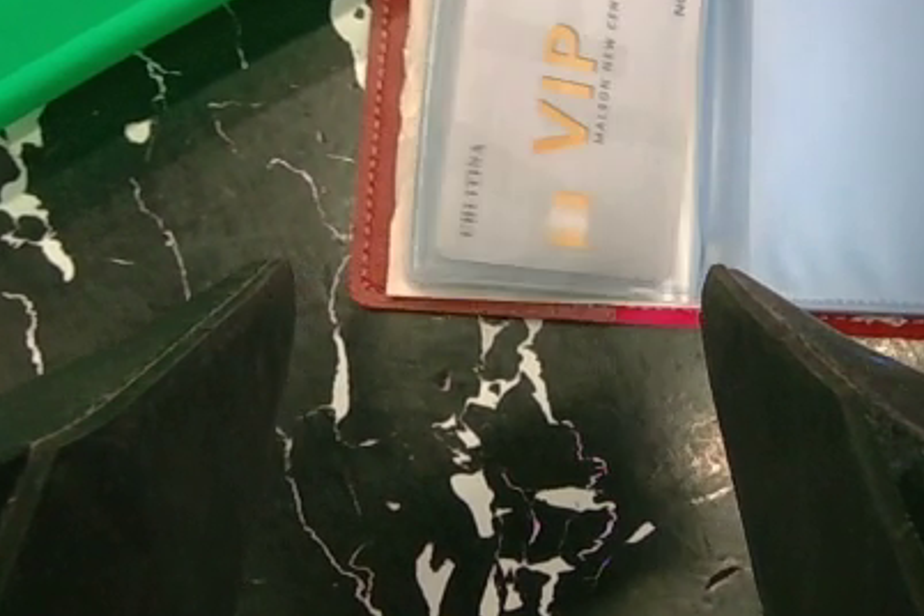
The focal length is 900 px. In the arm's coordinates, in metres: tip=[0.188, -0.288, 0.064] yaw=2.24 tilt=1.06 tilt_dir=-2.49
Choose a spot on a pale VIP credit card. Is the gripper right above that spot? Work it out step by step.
Pale VIP credit card: at (571, 81)
Spot straight below the gripper: (492, 301)
Error right in the image ≈ 0.015 m
Error up in the image ≈ 0.045 m
Image right, in the arm's axes = (cos(yaw), sin(yaw)) = (cos(2.24), sin(2.24)) = (-0.620, 0.784)
Image up, in the arm's axes = (-sin(yaw), cos(yaw)) = (-0.784, -0.620)
Move = error right × image right + error up × image up = 0.015 × (-0.620, 0.784) + 0.045 × (-0.784, -0.620) = (-0.045, -0.016) m
Goal = tip + move = (0.188, -0.288) + (-0.045, -0.016) = (0.143, -0.304) m
Length of the move = √((-0.045)² + (-0.016)²) = 0.048 m
Lined up (within 0.02 m)? 0.048 ≥ 0.02, so no
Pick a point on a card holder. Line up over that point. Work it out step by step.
Card holder: at (869, 60)
Spot straight below the gripper: (492, 301)
Error right in the image ≈ 0.075 m
Error up in the image ≈ 0.048 m
Image right, in the arm's axes = (cos(yaw), sin(yaw)) = (cos(2.24), sin(2.24)) = (-0.620, 0.784)
Image up, in the arm's axes = (-sin(yaw), cos(yaw)) = (-0.784, -0.620)
Move = error right × image right + error up × image up = 0.075 × (-0.620, 0.784) + 0.048 × (-0.784, -0.620) = (-0.084, 0.029) m
Goal = tip + move = (0.188, -0.288) + (-0.084, 0.029) = (0.104, -0.259) m
Length of the move = √((-0.084)² + 0.029²) = 0.089 m
Already lined up (within 0.02 m)? 0.089 ≥ 0.02, so no
